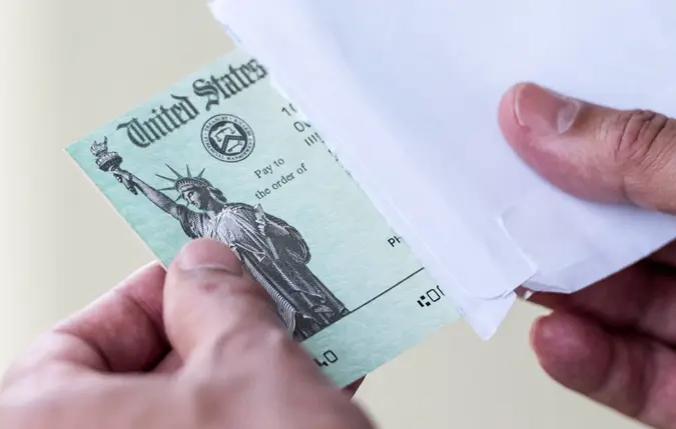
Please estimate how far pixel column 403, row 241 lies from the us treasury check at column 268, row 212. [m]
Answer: roughly 0.031m
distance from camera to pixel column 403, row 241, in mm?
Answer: roughly 237mm
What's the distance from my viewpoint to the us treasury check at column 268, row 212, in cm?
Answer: roughly 23.9cm
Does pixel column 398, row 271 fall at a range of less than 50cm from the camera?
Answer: yes
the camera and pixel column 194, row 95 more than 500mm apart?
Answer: no
